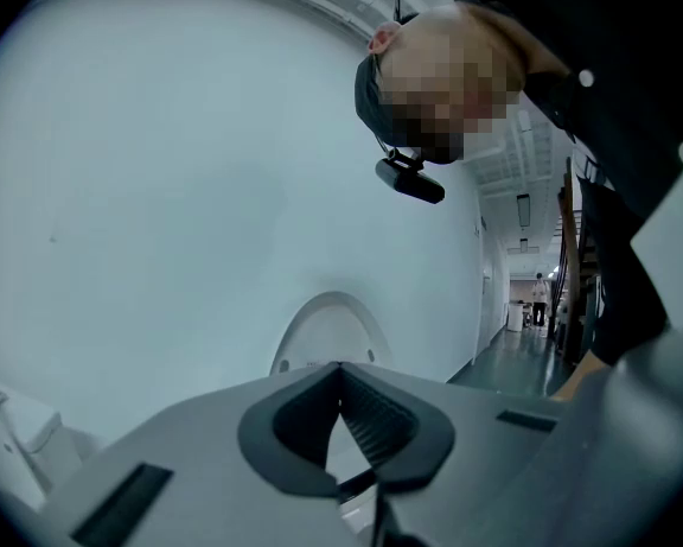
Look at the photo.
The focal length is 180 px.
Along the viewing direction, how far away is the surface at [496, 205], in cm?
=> 242.4 cm
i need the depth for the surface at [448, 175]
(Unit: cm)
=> 124.2 cm
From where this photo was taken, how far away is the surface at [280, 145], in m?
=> 0.420 m
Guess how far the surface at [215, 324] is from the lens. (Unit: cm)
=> 31.0 cm
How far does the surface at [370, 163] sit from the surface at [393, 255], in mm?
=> 379 mm
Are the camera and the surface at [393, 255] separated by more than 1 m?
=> no
